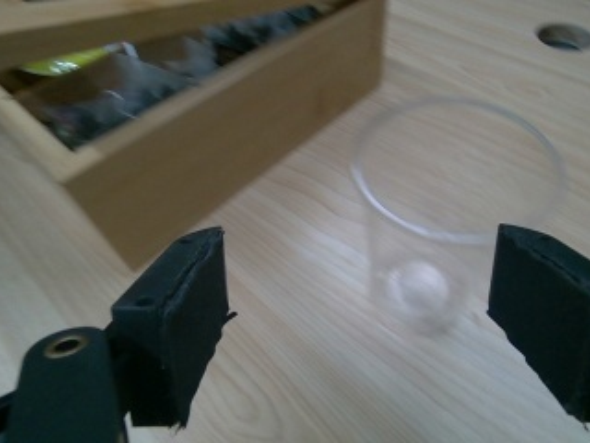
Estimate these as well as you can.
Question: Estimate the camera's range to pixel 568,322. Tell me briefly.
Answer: Estimated at 2.7 inches.

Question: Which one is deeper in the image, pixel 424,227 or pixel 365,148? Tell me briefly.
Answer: Pixel 365,148, by depth.

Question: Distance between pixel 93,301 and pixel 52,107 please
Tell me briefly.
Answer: 4.2 inches

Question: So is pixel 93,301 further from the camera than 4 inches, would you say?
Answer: Yes

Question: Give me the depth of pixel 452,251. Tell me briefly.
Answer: Around 8.6 inches.

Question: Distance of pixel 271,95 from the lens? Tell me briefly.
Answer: Around 9.2 inches.

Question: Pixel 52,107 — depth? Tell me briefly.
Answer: It's 8.9 inches away.

